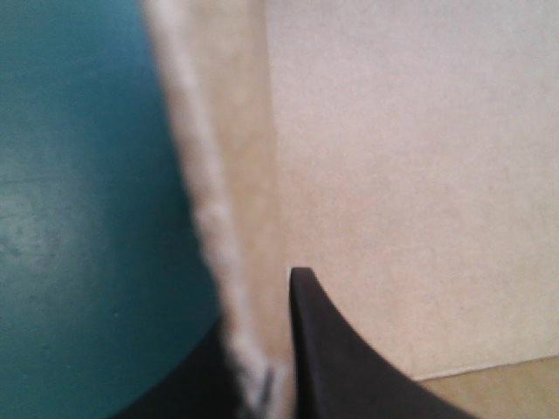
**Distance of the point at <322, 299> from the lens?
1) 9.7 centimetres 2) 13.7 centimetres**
1

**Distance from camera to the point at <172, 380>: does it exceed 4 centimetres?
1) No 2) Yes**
2

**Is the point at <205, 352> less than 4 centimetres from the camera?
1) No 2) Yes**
1

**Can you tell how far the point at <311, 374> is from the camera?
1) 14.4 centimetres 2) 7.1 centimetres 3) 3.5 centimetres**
2

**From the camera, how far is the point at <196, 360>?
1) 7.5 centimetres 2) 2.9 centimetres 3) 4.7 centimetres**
1

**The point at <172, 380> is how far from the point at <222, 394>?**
1.0 centimetres

